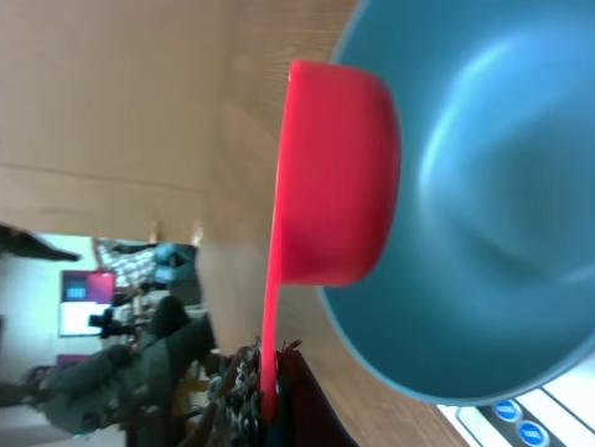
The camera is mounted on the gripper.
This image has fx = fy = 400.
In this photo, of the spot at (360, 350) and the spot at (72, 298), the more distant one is the spot at (72, 298).
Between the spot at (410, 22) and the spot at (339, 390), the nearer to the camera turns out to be the spot at (410, 22).
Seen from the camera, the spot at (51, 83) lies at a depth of 74.9 cm.
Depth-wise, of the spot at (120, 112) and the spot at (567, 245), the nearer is the spot at (567, 245).
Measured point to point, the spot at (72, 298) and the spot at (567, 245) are 270.2 cm apart.
